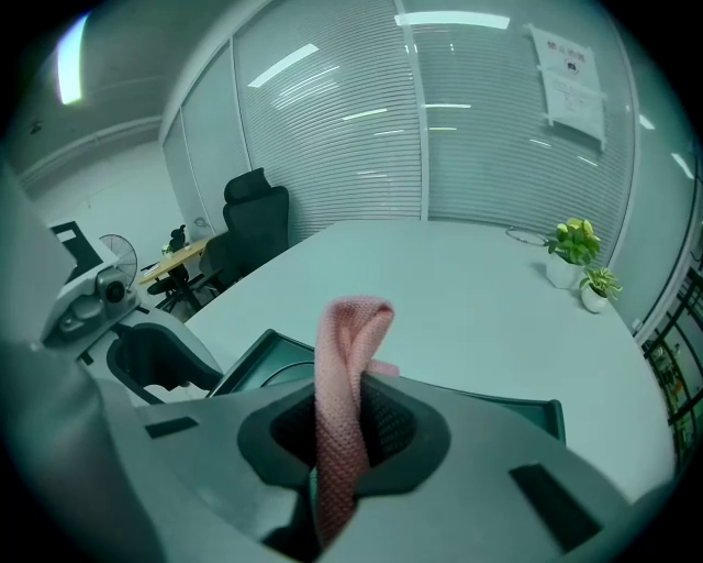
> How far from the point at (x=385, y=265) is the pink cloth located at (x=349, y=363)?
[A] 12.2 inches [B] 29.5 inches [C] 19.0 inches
A
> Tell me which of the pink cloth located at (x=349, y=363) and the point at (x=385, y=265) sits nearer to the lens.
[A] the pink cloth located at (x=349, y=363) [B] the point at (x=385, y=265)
A
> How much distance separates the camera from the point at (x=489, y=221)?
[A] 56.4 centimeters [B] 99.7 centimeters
A
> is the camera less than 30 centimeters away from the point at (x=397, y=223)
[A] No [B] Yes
A
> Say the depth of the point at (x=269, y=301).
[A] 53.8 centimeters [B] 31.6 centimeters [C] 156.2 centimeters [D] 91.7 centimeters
B
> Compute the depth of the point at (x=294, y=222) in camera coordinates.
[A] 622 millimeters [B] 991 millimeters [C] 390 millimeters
B
